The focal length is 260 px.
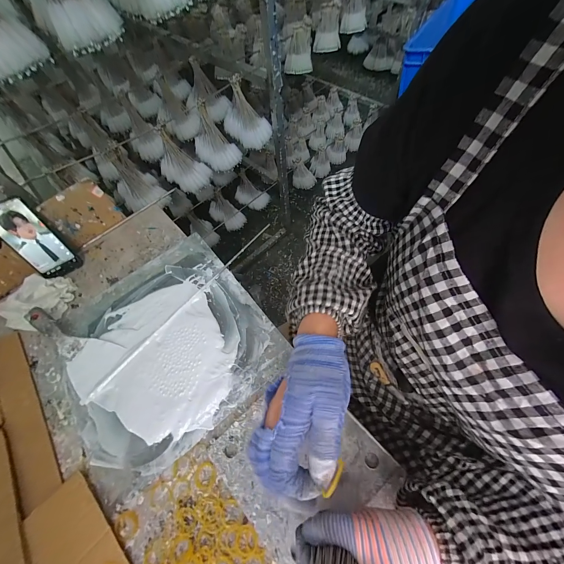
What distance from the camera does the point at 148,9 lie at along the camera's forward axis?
19.74 inches

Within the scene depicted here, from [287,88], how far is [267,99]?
8.70 inches

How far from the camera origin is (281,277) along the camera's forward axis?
127.7 cm

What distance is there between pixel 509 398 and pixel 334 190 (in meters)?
0.284

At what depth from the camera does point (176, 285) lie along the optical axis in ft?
1.659

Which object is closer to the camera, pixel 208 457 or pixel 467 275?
pixel 467 275

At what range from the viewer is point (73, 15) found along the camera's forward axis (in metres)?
0.419

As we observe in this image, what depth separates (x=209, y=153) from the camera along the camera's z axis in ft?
2.765

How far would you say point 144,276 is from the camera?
52.2 centimetres

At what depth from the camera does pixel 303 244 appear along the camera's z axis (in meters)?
1.349

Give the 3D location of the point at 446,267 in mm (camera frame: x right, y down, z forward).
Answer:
(140, -12, 218)

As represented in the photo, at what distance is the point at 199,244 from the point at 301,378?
0.408 meters

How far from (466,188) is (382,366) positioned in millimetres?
328

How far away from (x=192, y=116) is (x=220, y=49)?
0.259m

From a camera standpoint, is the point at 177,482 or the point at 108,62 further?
the point at 108,62

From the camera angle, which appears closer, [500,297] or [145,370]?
[500,297]

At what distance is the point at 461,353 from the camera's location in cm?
23.3

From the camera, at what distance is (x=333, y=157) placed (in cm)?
124.9

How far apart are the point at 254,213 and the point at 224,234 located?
19.6cm

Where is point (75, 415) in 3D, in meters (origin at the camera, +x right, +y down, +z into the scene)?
(-0.330, 0.214, 0.409)

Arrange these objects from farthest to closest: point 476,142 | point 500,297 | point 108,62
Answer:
point 108,62 → point 500,297 → point 476,142

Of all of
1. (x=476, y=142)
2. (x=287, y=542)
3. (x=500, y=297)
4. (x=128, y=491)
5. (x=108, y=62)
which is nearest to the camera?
(x=476, y=142)

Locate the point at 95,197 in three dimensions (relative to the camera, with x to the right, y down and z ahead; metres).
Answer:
(-0.390, -0.177, 0.535)
